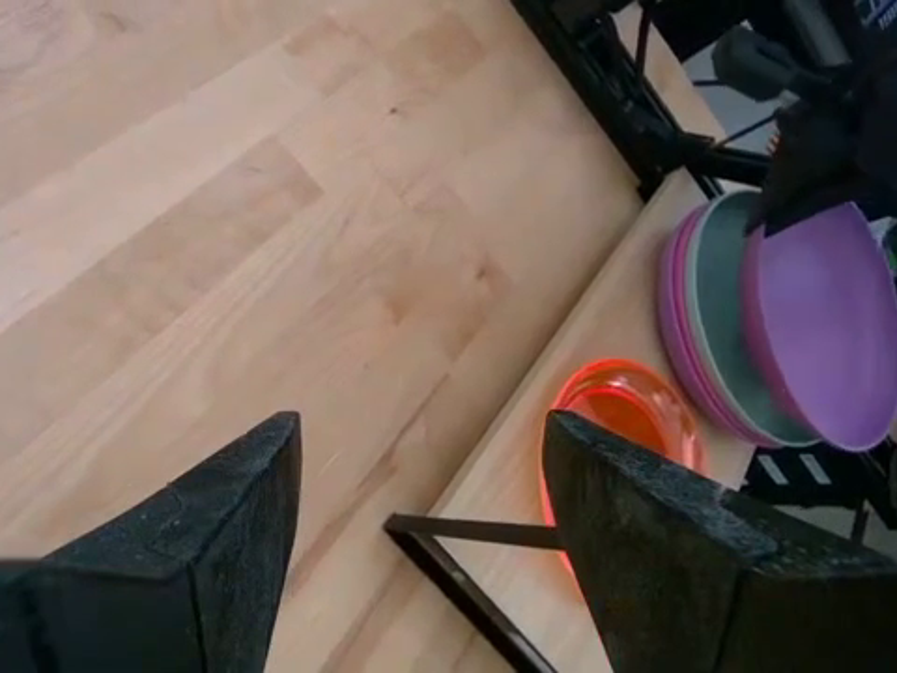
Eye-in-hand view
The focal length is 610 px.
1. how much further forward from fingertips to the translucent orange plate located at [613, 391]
About 27.1cm along the axis.
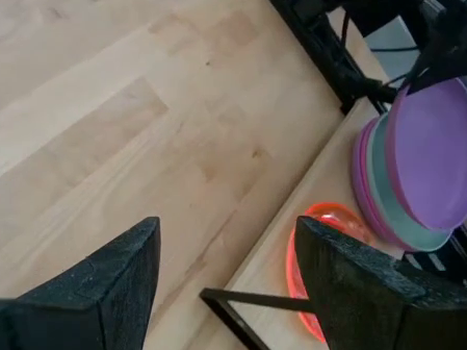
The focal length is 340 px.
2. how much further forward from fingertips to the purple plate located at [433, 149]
About 31.9cm along the axis.
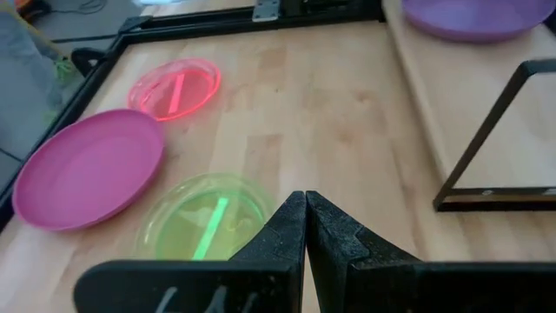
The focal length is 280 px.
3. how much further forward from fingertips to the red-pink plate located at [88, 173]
About 25.7cm along the axis.
